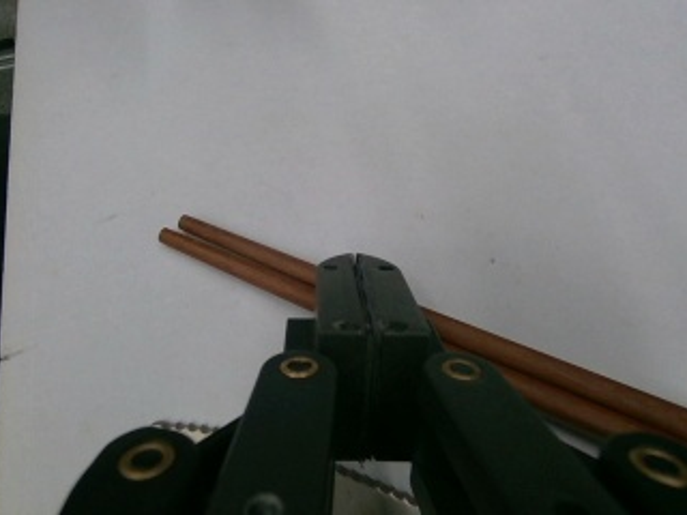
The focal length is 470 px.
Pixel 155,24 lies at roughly 6.2 inches from the camera.
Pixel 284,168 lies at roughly 5.3 inches from the camera.
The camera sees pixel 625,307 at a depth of 4.6 inches.
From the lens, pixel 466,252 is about 4.9 inches away.
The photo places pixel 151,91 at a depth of 5.7 inches.
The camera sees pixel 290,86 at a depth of 5.7 inches.
